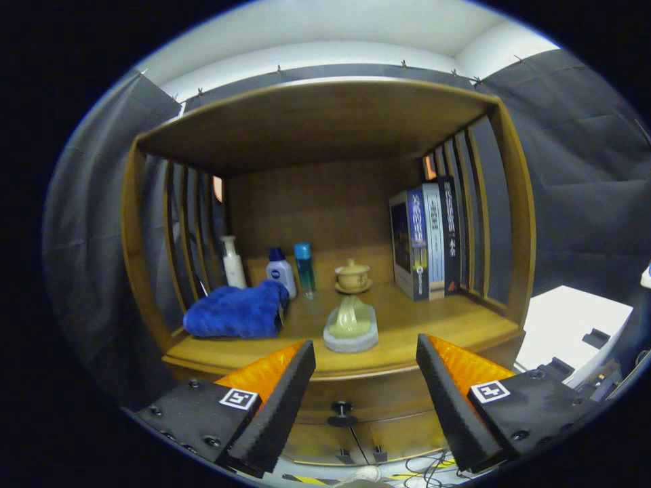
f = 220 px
Who's farther from the camera here, the cleaning brush at (350, 325) or the blue towel at (236, 312)?
the blue towel
camera to the small dark knob at (342, 408) distance pls
~20.5 centimetres
Okay, the lidded tea cup at (353, 277) versus the surface at (483, 183): which one's closer to the camera?
the surface at (483, 183)
